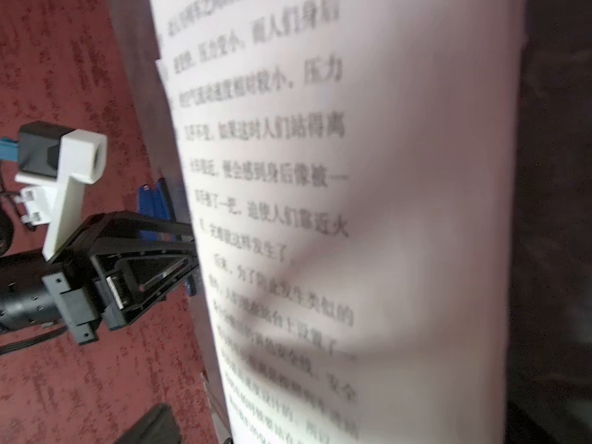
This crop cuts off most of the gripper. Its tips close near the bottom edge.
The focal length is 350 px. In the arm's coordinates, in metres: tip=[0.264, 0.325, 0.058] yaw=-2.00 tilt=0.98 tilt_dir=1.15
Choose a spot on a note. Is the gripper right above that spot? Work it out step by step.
Note: pixel (338, 30)
Going straight down, the gripper lands at: (447, 347)
Offset right in the image ≈ 0.002 m
Offset up in the image ≈ 0.089 m
Image right, in the arm's axes = (cos(yaw), sin(yaw)) = (cos(-2.00), sin(-2.00)) = (-0.416, -0.909)
Image up, in the arm's axes = (-sin(yaw), cos(yaw)) = (0.909, -0.416)
Move = offset right × image right + offset up × image up = 0.002 × (-0.416, -0.909) + 0.089 × (0.909, -0.416) = (0.080, -0.039) m
New position = tip + move = (0.264, 0.325) + (0.080, -0.039) = (0.344, 0.286) m
Distance to move = √(0.080² + (-0.039)²) = 0.089 m
Lined up (within 0.02 m)? 0.089 ≥ 0.02, so no
